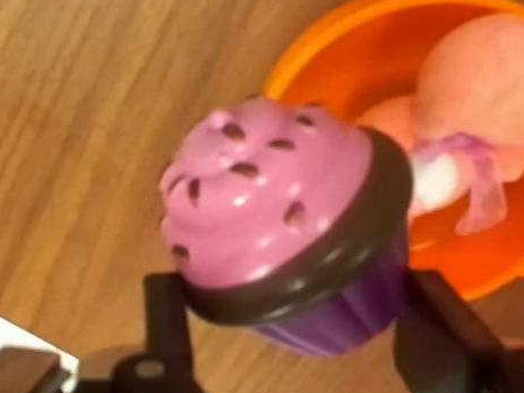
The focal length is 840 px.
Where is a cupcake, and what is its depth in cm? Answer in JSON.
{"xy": [287, 183], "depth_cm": 15.0}
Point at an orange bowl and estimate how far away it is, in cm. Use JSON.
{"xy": [348, 66], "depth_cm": 22.3}
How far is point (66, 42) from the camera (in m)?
0.25
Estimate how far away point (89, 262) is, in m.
0.28
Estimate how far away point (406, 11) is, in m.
0.20
